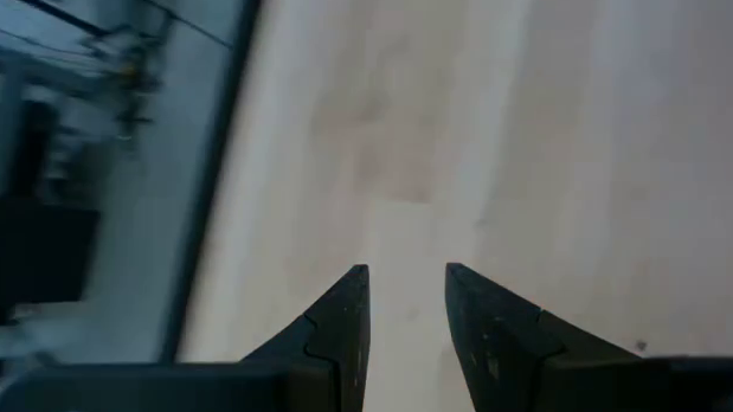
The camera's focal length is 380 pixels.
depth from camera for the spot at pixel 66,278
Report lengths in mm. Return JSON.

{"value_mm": 2271}

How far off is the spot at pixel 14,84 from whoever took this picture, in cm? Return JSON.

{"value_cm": 202.1}

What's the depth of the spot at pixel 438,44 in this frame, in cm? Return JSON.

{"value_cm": 32.1}

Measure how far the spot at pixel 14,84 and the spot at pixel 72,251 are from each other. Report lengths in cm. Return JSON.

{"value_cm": 95.7}

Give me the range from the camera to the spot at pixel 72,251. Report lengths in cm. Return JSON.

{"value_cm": 228.9}

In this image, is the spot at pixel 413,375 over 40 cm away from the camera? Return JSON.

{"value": false}

